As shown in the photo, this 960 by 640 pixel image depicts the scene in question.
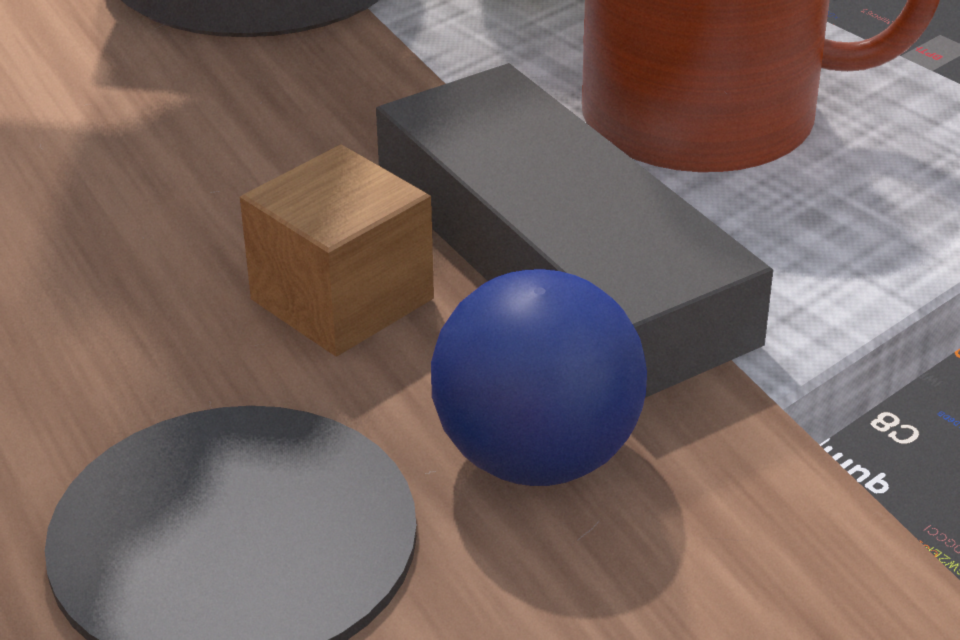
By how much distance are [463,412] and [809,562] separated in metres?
0.096

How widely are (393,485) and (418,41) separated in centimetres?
24.4

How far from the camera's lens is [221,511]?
0.473 m

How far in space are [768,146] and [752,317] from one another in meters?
0.104

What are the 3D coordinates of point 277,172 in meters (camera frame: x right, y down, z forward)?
(-0.068, -0.049, 0.605)

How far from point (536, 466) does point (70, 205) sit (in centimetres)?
21.2

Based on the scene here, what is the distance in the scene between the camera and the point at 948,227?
1.896ft

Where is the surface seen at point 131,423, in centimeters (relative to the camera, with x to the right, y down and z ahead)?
(-9.7, 2.9, 50.6)

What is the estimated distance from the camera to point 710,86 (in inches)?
22.98

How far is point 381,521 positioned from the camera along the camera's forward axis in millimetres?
469

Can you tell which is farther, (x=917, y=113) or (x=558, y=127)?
(x=917, y=113)

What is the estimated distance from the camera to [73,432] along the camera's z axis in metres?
0.504

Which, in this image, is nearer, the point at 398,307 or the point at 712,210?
the point at 398,307

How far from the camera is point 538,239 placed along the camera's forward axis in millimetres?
524

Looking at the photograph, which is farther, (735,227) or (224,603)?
(735,227)

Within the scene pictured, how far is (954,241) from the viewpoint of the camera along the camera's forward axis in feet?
1.877

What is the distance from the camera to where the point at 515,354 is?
450mm
